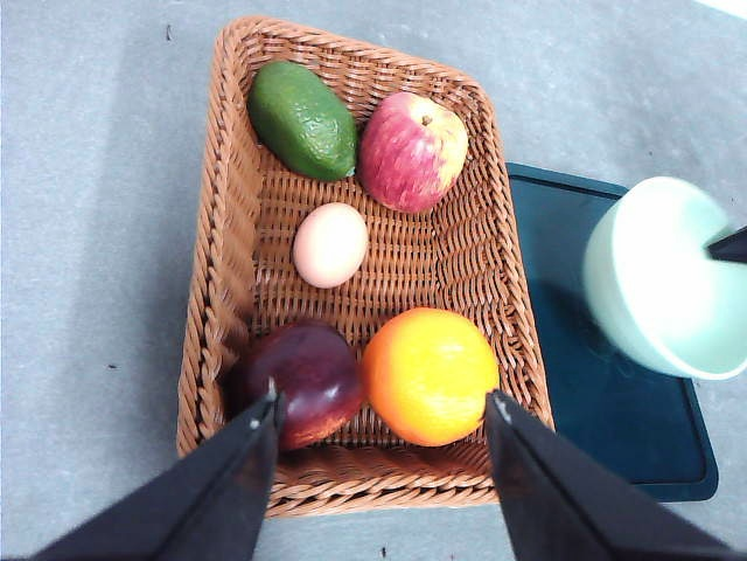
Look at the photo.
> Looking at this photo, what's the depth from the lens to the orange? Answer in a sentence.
That's 27.9 cm.
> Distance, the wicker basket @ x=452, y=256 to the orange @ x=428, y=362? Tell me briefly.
Close to 11.4 cm.
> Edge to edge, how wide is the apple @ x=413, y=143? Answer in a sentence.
My estimate is 6.7 cm.
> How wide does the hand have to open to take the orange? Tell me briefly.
Looks like 7.3 cm.
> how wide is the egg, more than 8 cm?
no
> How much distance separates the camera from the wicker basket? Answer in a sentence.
It's roughly 37.3 cm from the lens.
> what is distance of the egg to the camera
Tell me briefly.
31.2 cm, roughly.
